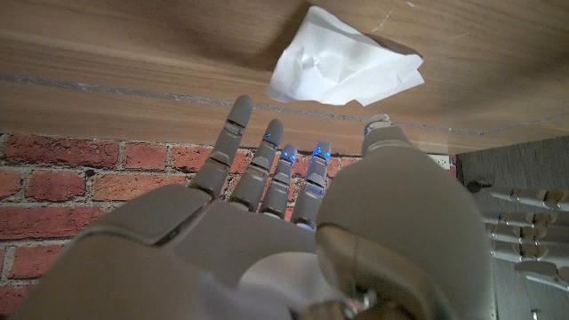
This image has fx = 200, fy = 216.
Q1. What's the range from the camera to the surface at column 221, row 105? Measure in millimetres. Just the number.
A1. 269

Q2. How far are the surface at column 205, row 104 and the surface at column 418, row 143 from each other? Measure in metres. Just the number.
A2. 0.47

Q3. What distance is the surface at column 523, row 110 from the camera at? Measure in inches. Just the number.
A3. 11

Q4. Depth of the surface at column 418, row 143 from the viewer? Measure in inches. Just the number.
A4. 18

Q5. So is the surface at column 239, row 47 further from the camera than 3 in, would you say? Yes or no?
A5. Yes.

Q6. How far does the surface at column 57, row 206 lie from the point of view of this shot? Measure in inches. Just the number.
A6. 16

